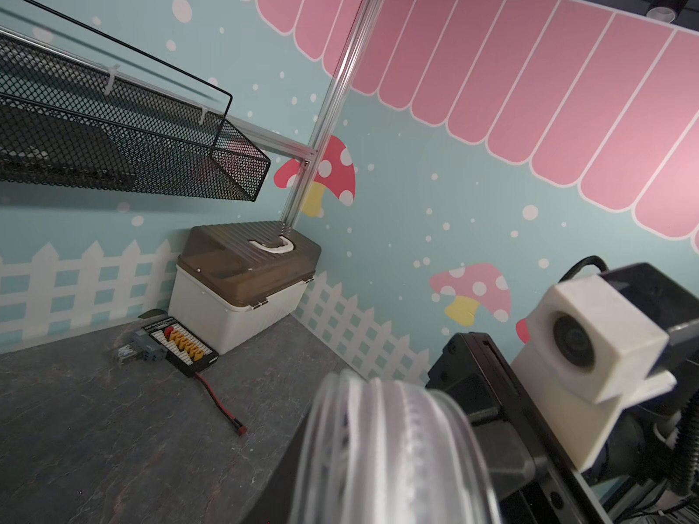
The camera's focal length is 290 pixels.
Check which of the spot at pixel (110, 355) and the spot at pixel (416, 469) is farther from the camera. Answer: The spot at pixel (110, 355), by depth.
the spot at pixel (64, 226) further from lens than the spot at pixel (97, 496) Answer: yes
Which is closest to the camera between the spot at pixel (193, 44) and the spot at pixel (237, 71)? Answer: It's the spot at pixel (193, 44).
